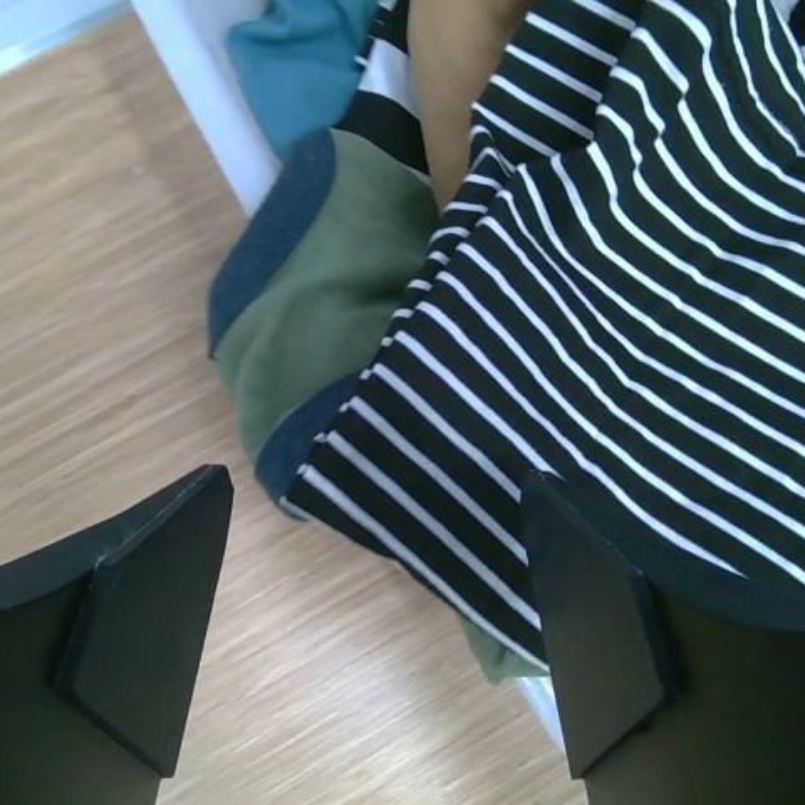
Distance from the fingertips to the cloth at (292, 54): 14.8 centimetres.
